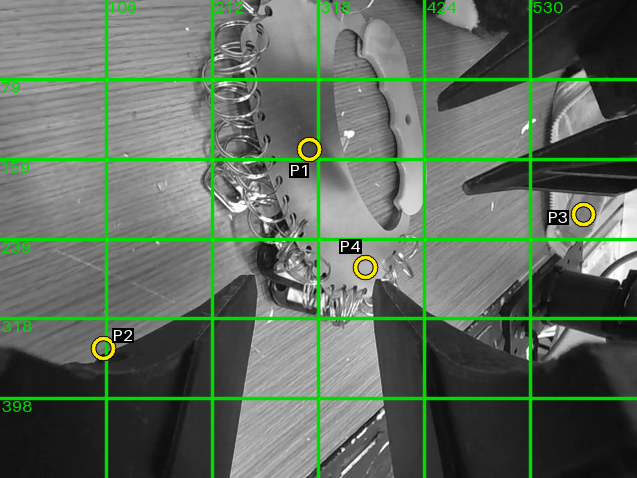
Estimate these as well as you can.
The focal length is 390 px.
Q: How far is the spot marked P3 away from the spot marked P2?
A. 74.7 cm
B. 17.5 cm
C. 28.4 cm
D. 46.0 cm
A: D.
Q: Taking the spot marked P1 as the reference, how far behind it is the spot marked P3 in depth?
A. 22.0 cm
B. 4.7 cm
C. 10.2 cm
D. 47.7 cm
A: A.
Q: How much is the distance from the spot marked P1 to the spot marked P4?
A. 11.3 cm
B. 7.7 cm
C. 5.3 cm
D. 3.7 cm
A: B.
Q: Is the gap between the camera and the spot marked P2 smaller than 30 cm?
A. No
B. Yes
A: B.
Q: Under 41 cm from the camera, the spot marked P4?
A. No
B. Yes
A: B.
